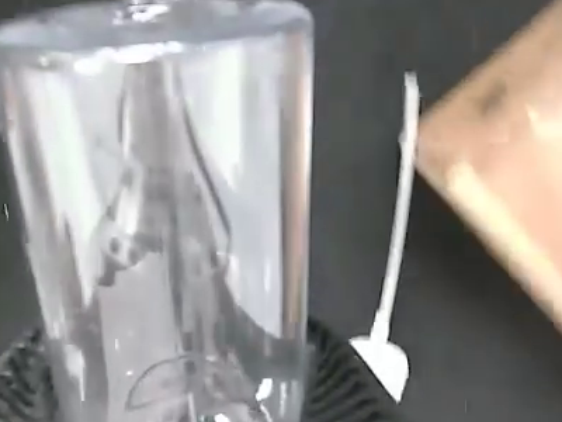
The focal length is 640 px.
1. What distance separates point (336, 246) from point (464, 120), in inches? Leave out the unit.
2.4
2. Point (330, 78) is less than 5 inches from camera, true? Write 1 for yes and 0 for no.
0
3. camera to point (399, 300) distance pls
[inches] Leave out the unit.
9.6
4. I'd like the distance from the camera to point (336, 246). [inches] Leave out the unit.
9.2
